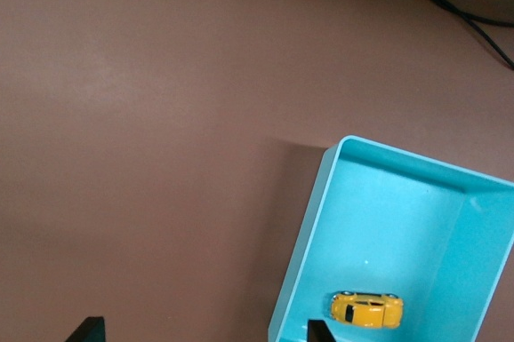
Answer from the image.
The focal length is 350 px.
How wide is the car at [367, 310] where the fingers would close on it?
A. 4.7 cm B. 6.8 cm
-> A. 4.7 cm
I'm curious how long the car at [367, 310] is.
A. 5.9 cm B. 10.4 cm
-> B. 10.4 cm
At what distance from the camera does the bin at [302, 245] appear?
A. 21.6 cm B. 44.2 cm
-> B. 44.2 cm
